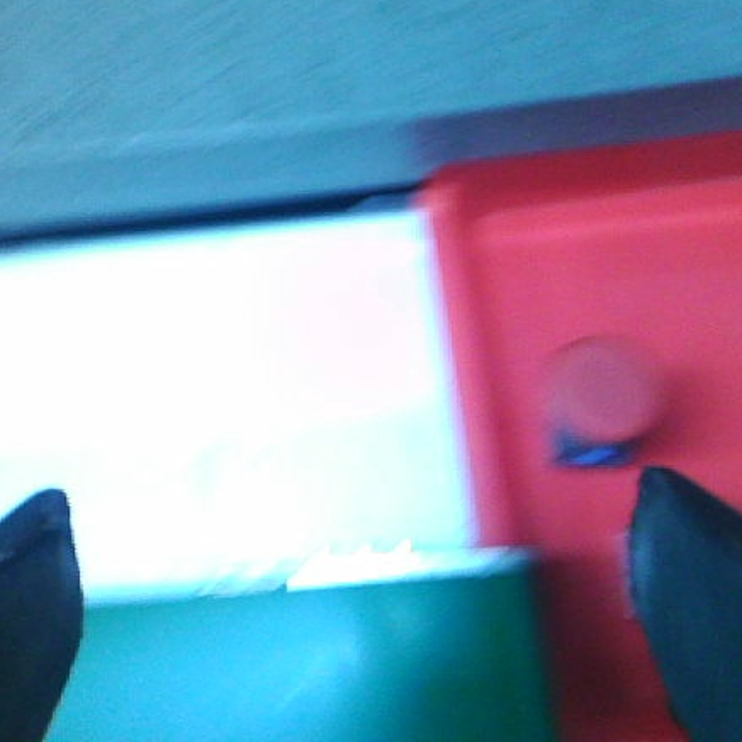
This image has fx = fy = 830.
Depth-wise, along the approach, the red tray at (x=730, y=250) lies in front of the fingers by 25.3 cm.
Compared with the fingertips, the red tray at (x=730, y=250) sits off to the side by 16.7 cm right.
